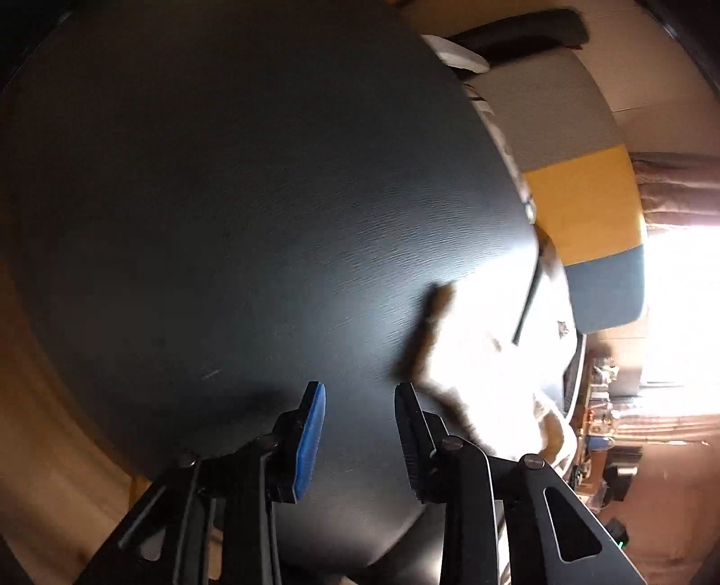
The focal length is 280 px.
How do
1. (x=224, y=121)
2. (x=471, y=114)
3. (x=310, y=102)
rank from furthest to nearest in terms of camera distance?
(x=471, y=114)
(x=310, y=102)
(x=224, y=121)

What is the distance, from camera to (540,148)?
579 mm

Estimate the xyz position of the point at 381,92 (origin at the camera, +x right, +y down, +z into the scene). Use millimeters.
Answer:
(20, -198, 189)

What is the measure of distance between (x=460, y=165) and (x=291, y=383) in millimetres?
267

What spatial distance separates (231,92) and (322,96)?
69 mm

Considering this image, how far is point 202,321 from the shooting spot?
11.2cm

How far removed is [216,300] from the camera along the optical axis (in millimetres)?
116

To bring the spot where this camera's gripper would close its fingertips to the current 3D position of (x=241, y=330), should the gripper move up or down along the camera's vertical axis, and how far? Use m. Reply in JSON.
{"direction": "up", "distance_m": 0.026}

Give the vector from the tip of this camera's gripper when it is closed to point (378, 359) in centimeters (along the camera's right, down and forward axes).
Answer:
(1.2, -0.5, 4.0)

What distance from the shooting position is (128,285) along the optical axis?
9.1 centimetres

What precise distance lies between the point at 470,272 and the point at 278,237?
0.179 m

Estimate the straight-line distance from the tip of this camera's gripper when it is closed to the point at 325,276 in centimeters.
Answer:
6.2

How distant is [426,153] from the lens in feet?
0.709

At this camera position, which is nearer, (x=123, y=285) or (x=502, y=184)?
(x=123, y=285)

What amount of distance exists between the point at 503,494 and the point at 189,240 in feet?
0.524

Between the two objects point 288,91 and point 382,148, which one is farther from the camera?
point 382,148

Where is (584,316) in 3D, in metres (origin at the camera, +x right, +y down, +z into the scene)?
(0.928, 0.014, 0.864)

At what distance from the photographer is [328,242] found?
0.506ft

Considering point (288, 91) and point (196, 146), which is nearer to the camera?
point (196, 146)

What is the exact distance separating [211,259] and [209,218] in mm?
21

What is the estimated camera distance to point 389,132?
0.190 m

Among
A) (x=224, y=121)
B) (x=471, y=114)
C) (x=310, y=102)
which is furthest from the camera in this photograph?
(x=471, y=114)

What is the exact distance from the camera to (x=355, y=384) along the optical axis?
15.9cm

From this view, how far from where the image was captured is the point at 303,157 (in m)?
0.146

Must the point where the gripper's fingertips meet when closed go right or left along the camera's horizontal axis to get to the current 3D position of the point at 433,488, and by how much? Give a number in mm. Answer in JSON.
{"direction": "right", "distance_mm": 23}

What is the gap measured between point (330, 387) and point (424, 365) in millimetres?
72

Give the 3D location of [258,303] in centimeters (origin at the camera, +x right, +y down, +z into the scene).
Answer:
(-4.9, -0.4, 12.9)
